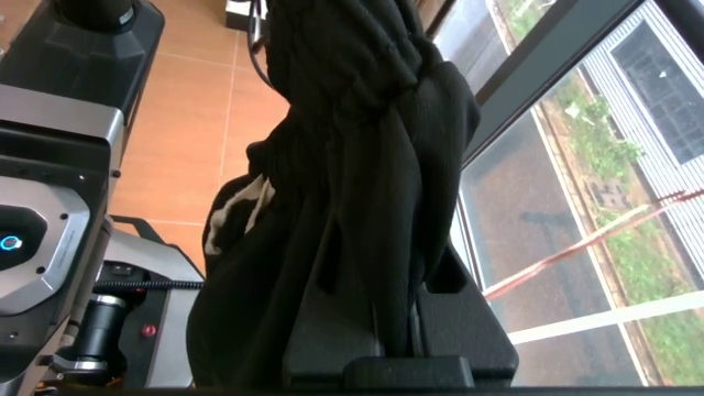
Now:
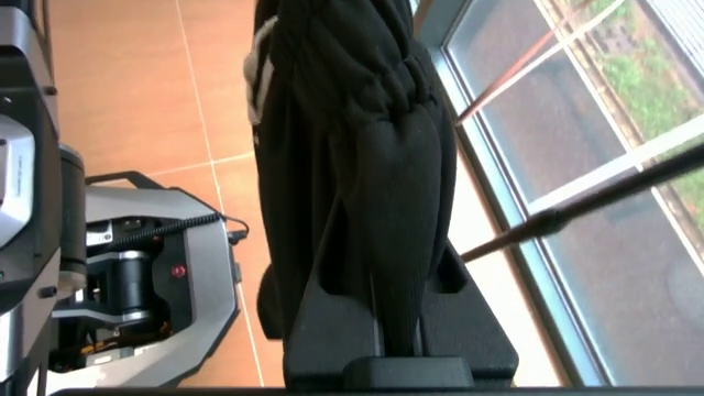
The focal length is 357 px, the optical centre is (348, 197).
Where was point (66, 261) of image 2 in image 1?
[68, 324]
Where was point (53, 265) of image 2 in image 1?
[59, 332]
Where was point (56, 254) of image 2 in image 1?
[65, 321]
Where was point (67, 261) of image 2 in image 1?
[69, 323]
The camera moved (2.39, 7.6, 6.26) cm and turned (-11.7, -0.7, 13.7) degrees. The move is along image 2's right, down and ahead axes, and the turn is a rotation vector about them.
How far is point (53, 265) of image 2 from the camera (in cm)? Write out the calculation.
Match in image 1: (59, 332)
Lens distortion: small
Corrected for the turn = (59, 332) rotated by (11.7, 0.7, -13.7) degrees = (114, 311)
Parallax in x = 114 - 53 = 61 px
Pixels from centre = 114 - 348 = -234 px
Depth = (focal length * move right - pixels from centre * move ahead) / parallax = (357 * 2.39 - (-234) * 6.26) / 61 = (853.23 - (-1464.84)) / 61 = 2318.07 / 61 = 38.0 cm
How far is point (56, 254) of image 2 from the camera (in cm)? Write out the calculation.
Match in image 1: (65, 321)
Lens distortion: small
Corrected for the turn = (65, 321) rotated by (11.7, 0.7, -13.7) degrees = (116, 301)
Parallax in x = 116 - 56 = 60 px
Pixels from centre = 116 - 348 = -232 px
Depth = (focal length * move right - pixels from centre * move ahead) / parallax = (357 * 2.39 - (-232) * 6.26) / 60 = (853.23 - (-1452.32)) / 60 = 2305.55 / 60 = 38.4 cm
